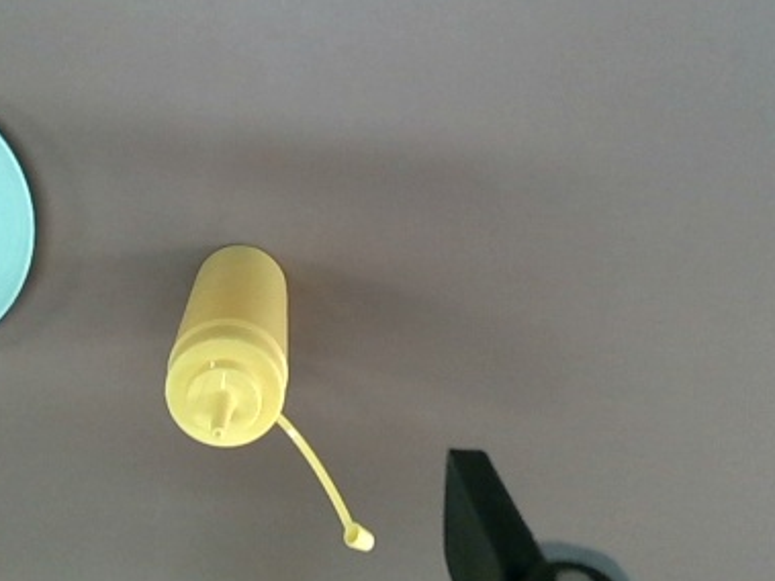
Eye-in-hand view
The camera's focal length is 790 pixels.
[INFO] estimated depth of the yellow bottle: 0.40 m
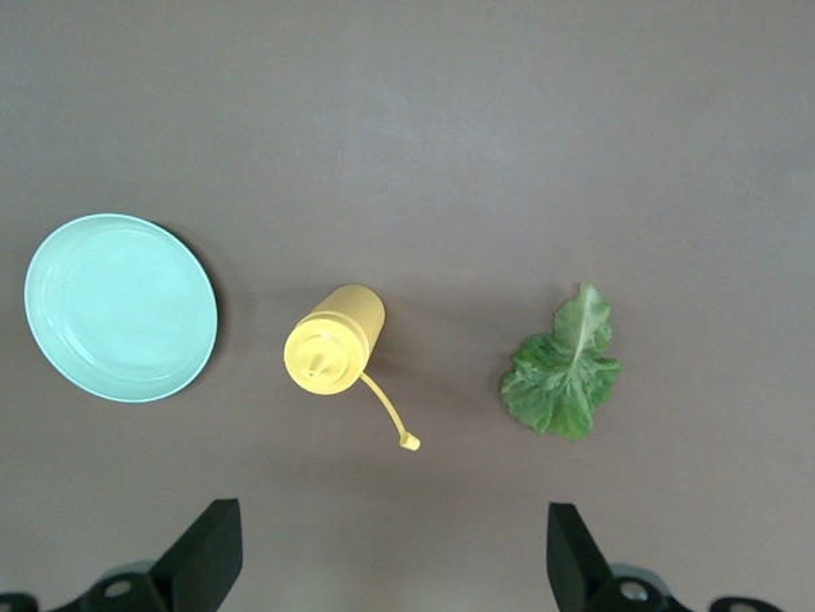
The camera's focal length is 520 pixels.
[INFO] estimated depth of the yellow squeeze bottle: 0.39 m
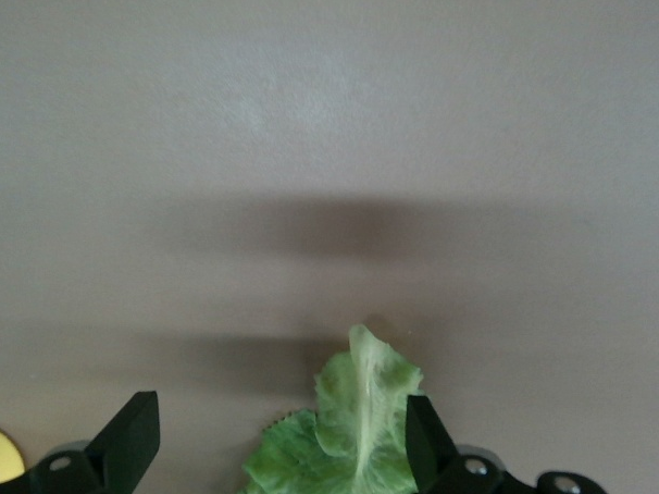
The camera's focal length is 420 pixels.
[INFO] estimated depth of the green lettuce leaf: 0.23 m
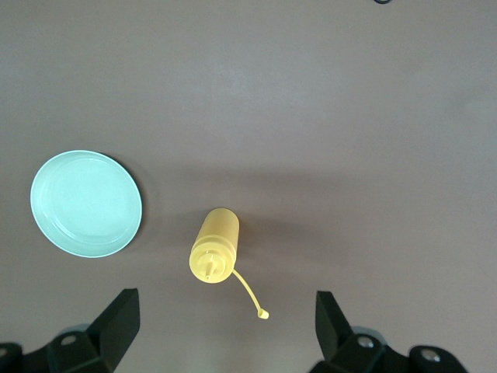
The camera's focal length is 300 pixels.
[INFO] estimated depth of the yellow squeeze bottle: 0.40 m
